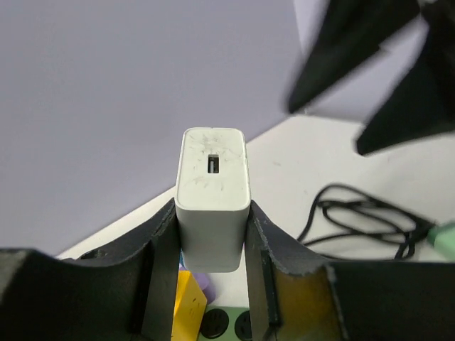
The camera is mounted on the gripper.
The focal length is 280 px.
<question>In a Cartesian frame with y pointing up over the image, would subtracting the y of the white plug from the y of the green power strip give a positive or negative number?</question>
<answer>negative</answer>
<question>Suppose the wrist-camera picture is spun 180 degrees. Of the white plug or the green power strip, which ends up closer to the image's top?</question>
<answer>the green power strip</answer>
